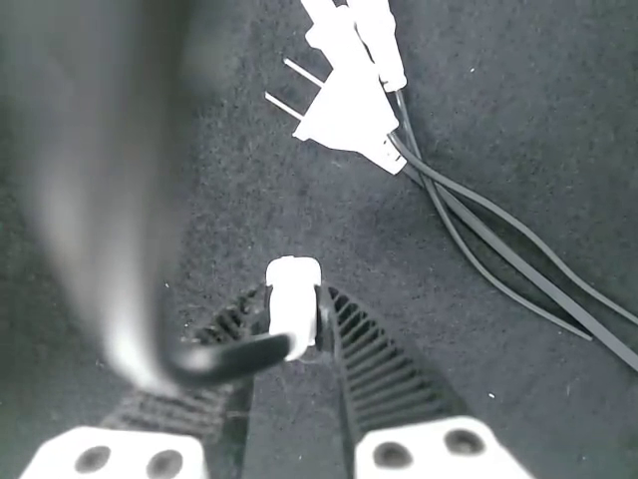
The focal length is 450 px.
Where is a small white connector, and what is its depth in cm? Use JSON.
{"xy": [293, 276], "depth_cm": 12.3}
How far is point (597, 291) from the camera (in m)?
0.177
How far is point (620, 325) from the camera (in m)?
0.181
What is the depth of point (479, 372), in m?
0.187
